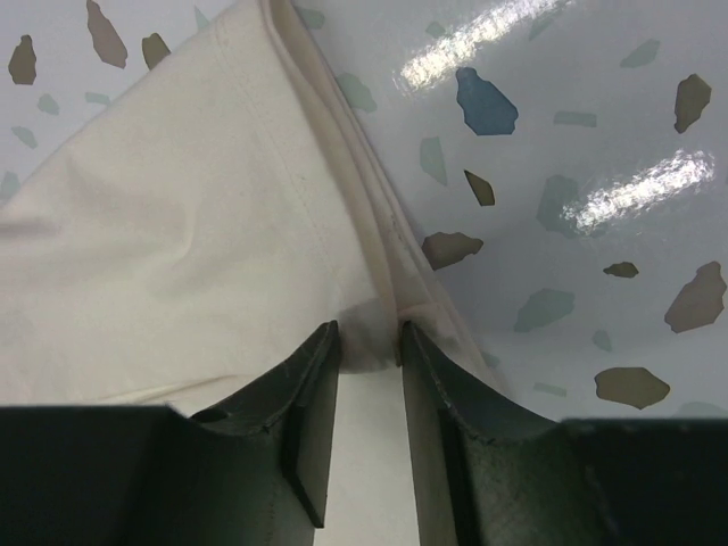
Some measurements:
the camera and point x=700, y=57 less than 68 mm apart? no
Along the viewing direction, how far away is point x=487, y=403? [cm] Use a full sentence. Point x=487, y=403 is at a depth of 8.1 cm.
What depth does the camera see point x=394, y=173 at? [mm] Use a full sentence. In this image, the depth of point x=394, y=173 is roughly 137 mm.
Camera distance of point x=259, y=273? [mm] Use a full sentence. The camera sees point x=259, y=273 at a depth of 166 mm.
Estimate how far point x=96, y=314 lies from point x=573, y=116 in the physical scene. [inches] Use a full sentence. In the real scene, point x=573, y=116 and point x=96, y=314 are separated by 8.1 in, point to point.
